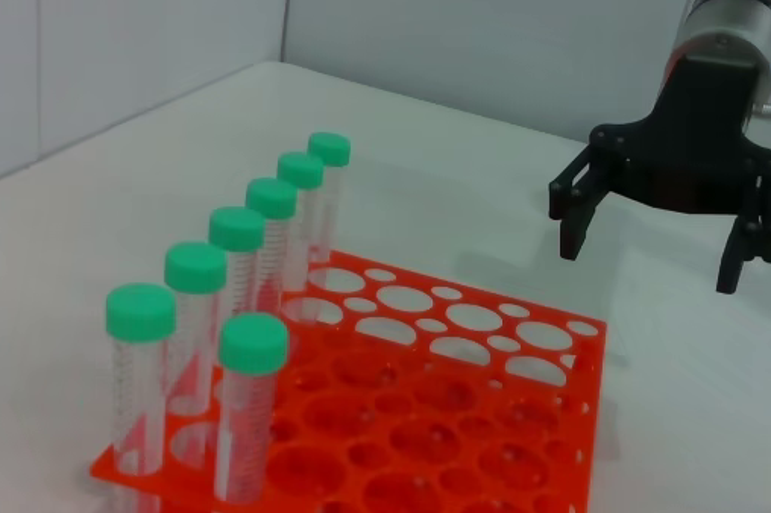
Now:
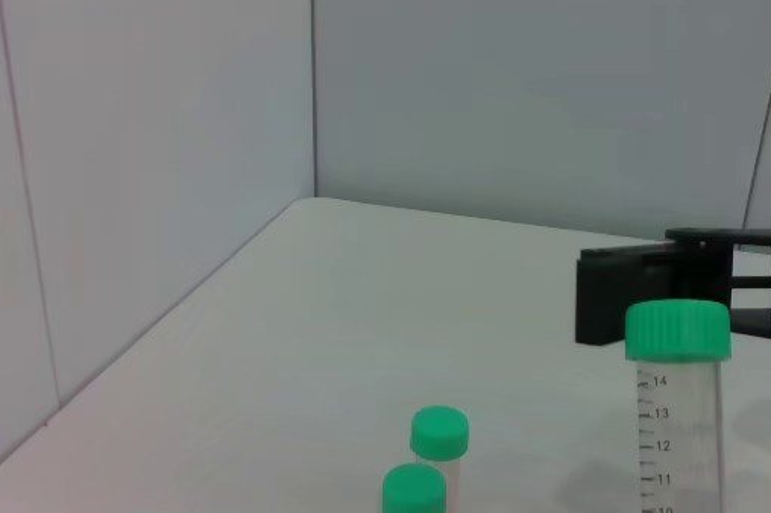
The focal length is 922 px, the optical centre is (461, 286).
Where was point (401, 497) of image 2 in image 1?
[290, 166]
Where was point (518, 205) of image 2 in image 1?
[456, 95]
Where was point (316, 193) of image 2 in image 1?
[281, 59]
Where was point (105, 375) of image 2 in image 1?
[80, 146]
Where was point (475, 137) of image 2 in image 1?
[426, 28]
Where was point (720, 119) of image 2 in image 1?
[634, 38]
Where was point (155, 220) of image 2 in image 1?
[136, 31]
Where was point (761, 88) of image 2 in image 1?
[671, 15]
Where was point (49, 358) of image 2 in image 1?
[37, 114]
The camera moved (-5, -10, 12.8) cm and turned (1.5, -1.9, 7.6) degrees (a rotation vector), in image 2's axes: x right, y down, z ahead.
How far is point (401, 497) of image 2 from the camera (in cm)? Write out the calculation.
In image 1: (290, 166)
Lens distortion: small
With the camera's turn undone = (290, 166) rotated by (-1.5, 1.9, -7.6) degrees = (309, 212)
Shift in y = 212 − 497 = -285 px
Pixels from centre = 212 − 286 = -74 px
Depth = (focal length × move down − pixels from centre × move ahead) / shift = (922 × (-10) − (-74) × 12.8) / (-285) = (-9220 − (-947.2)) / (-285) = -8272.8 / (-285) = 29.0 cm
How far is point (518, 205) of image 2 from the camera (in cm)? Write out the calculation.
In image 1: (456, 95)
Lens distortion: small
With the camera's turn undone = (456, 95) rotated by (-1.5, 1.9, -7.6) degrees = (463, 120)
Shift in y = 120 − 205 = -85 px
Pixels from centre = 120 − 286 = -166 px
Depth = (focal length × move down − pixels from centre × move ahead) / shift = (922 × (-10) − (-166) × 12.8) / (-85) = (-9220 − (-2124.8)) / (-85) = -7095.2 / (-85) = 83.5 cm
